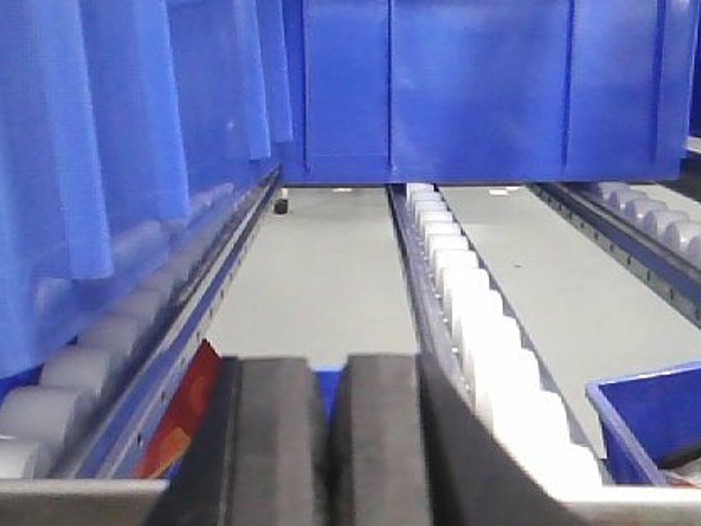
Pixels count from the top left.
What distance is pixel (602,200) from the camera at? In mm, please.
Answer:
Somewhere near 659 millimetres.
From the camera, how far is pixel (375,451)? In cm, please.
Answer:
It's roughly 8.8 centimetres from the lens.
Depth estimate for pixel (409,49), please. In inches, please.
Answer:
It's roughly 24.7 inches from the lens.
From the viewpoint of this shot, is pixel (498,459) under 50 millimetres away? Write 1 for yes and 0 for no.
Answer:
0
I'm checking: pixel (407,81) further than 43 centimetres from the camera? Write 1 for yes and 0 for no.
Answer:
1
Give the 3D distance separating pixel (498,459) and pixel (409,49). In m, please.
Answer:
It comes to 0.571 metres.
